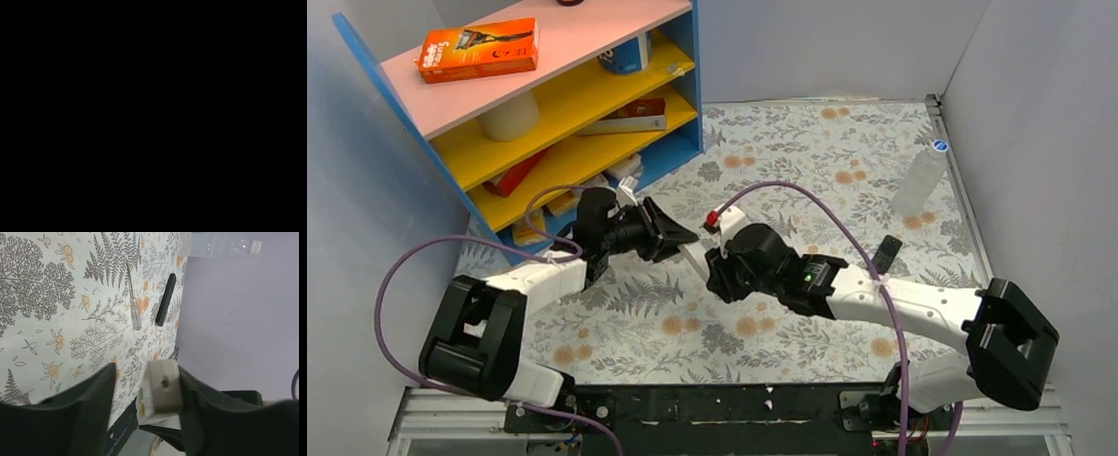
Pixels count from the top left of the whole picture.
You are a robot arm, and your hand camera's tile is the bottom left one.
I want to know how far the surface at 31,255 is from the camera. [centimetres] Round it. Just the number.
16
I want to know how far the surface at 111,355 is from the camera. [centimetres] Round it. Just the number.
32
I want to know how far the surface at 208,345 is from the camera. [centimetres] Round it. Just the number.
76
